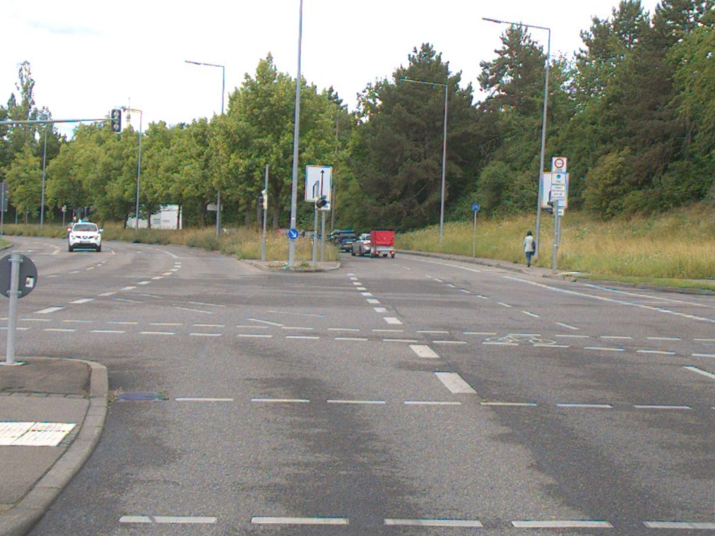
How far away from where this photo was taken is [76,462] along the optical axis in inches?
283

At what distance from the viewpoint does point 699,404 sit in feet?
33.8

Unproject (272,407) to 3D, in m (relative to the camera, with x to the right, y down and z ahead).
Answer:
(-0.72, 1.13, 9.69)

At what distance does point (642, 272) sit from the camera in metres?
41.5

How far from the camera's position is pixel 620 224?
2603 inches

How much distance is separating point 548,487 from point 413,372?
532cm

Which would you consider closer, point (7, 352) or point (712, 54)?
point (7, 352)

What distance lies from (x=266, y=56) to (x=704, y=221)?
2498 centimetres

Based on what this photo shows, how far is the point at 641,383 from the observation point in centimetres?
1172

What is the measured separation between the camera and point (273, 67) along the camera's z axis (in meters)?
63.2

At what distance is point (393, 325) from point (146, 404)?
29.9 ft

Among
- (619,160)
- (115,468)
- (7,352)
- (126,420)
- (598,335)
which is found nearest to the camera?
(115,468)

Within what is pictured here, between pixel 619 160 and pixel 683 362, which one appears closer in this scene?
pixel 683 362

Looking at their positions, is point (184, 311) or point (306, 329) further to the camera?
point (184, 311)

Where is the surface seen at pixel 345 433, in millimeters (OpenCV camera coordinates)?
(-89, 1169, 8486)

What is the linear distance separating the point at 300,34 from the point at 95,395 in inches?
1323

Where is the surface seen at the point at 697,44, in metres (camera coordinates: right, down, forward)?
(20.24, -12.67, 67.53)

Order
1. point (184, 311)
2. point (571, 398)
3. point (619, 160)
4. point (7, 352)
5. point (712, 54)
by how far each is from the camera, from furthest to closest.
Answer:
point (619, 160) → point (712, 54) → point (184, 311) → point (7, 352) → point (571, 398)

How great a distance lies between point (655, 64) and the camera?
69637 millimetres

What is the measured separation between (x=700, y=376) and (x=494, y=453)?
5.26 metres

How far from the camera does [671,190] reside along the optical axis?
67.6 m

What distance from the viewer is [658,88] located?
70.7 meters

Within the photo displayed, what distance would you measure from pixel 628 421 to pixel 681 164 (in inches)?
2481
